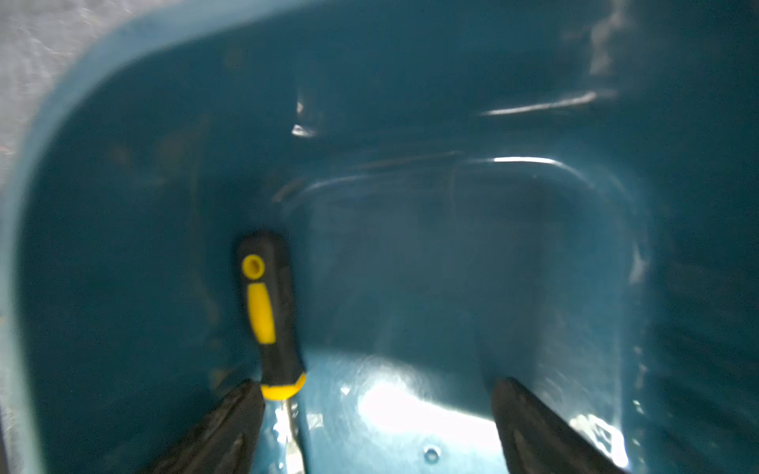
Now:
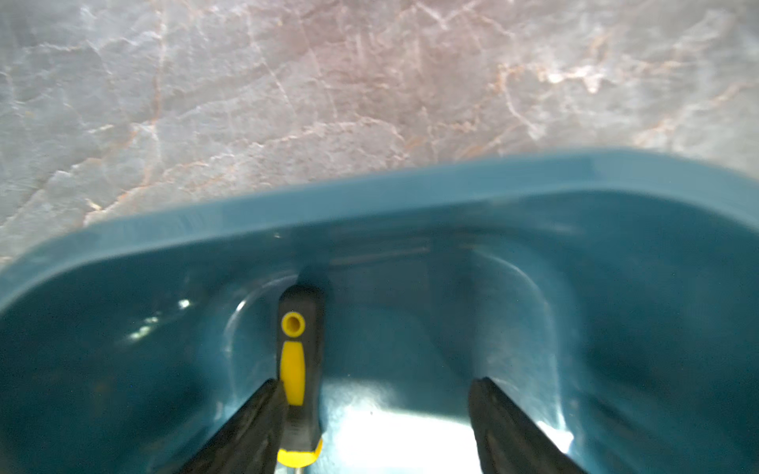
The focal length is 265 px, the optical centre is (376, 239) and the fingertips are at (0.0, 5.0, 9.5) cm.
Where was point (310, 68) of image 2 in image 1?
out of view
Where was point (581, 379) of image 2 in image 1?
[653, 355]
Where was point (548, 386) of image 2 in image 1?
[607, 368]
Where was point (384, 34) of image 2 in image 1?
out of view
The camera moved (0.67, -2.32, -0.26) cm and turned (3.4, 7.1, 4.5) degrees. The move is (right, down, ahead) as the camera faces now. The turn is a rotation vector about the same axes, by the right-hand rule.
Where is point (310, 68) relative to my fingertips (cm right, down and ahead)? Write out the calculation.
Match in image 1: out of view, so can't triangulate
Depth ≈ 10.5 cm
Right of the camera ≈ -2.6 cm
Down from the camera ≈ -6.4 cm
Offset = (right, down, depth) - fingertips = (-2.6, -6.4, 10.5) - (0.0, 5.0, 9.5) = (-2.6, -11.4, 1.0) cm
Between the fingers? no
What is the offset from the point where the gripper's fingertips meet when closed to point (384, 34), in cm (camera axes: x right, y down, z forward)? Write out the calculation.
Match in image 1: out of view, so can't triangulate
Depth ≈ 10.2 cm
Right of the camera ≈ 0.3 cm
Down from the camera ≈ -7.4 cm
Offset = (right, down, depth) - fingertips = (0.3, -7.4, 10.2) - (0.0, 5.0, 9.5) = (0.3, -12.4, 0.7) cm
Between the fingers? no
